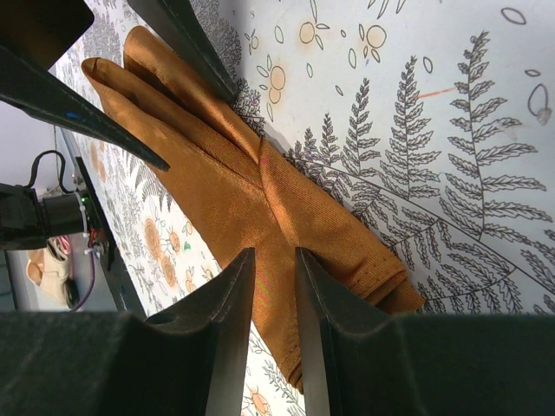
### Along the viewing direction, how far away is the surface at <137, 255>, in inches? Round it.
15 inches

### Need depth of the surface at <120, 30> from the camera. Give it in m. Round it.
0.30 meters

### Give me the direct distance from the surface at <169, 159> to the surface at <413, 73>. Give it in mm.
146 millimeters

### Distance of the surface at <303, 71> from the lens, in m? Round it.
0.14 meters

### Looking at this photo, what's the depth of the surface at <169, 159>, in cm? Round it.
20 centimeters

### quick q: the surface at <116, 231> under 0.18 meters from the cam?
no

